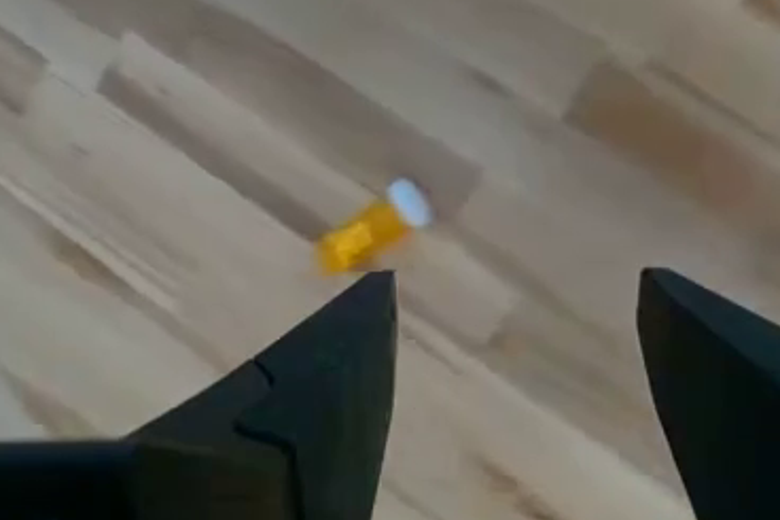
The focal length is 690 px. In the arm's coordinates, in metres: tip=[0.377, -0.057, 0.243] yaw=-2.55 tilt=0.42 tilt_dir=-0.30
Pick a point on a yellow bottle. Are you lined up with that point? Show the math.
Yellow bottle: at (399, 213)
Where the gripper would land: (618, 199)
Offset right in the image ≈ -0.113 m
Offset up in the image ≈ -0.008 m
Image right, in the arm's axes = (cos(yaw), sin(yaw)) = (cos(-2.55), sin(-2.55)) = (-0.830, -0.558)
Image up, in the arm's axes = (-sin(yaw), cos(yaw)) = (0.558, -0.830)
Move = offset right * image right + offset up * image up = -0.113 * (-0.830, -0.558) + (-0.008) * (0.558, -0.830) = (0.089, 0.070) m
New position = tip + move = (0.377, -0.057) + (0.089, 0.070) = (0.466, 0.013) m
Length of the move = sqrt(0.089^2 + 0.070^2) = 0.113 m
Lined up (within 0.02 m)? 0.113 >= 0.02, so no
